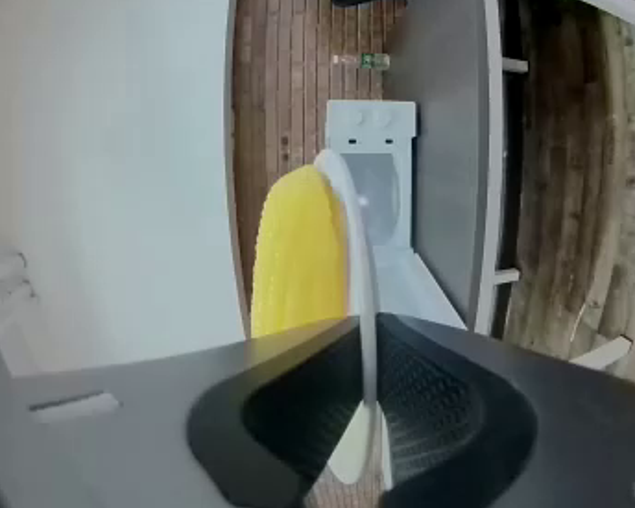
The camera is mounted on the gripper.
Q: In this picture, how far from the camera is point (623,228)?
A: That's 24 inches.
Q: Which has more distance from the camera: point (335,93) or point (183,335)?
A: Point (183,335) is further away.
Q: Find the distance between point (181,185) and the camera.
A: 44 inches from the camera.
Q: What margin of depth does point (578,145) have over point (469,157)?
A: My estimate is 12 inches.
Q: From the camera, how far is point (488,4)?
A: Depth: 12 inches.
